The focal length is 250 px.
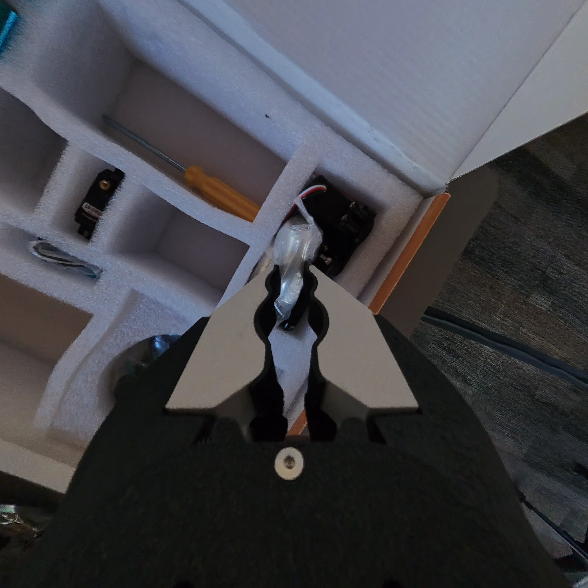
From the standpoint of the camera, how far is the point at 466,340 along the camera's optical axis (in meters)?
1.131

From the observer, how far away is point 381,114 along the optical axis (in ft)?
0.463

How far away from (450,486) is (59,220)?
217mm

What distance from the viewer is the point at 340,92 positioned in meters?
0.138

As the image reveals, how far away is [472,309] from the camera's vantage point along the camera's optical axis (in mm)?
1110

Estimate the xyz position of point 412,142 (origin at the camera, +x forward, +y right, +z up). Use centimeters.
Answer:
(14.6, 7.0, 8.9)

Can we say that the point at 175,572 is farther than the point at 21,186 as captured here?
No

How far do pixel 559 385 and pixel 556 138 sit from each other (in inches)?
44.99

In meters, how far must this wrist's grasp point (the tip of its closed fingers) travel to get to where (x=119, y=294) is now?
0.111

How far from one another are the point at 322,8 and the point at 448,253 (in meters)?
0.216

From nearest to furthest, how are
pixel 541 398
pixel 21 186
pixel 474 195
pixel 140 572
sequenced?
pixel 140 572
pixel 21 186
pixel 474 195
pixel 541 398

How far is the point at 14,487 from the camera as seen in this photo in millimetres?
235

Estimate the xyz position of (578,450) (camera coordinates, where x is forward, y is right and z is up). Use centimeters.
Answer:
(130.7, 150.8, -82.8)

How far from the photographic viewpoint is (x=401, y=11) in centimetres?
12.7

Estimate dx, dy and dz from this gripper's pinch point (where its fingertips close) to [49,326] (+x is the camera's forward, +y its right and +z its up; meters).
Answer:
(0.055, -0.205, -0.043)

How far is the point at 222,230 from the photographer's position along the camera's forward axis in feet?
0.527

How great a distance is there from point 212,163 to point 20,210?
0.125m

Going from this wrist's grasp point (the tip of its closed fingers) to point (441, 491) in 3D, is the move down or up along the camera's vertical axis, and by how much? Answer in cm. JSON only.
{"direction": "down", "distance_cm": 5.2}

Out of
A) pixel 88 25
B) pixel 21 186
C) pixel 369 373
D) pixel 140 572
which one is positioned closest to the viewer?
pixel 140 572

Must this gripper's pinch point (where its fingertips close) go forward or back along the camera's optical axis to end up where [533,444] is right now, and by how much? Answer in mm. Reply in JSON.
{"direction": "forward", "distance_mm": 1114}

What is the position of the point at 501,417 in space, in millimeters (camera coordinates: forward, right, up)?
(1218, 1026, -610)

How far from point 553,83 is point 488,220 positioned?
1193 millimetres

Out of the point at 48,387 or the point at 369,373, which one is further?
the point at 48,387

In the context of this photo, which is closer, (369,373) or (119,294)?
(369,373)

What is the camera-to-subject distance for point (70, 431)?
0.164 metres

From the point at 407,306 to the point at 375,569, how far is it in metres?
0.241

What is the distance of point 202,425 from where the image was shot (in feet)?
0.199
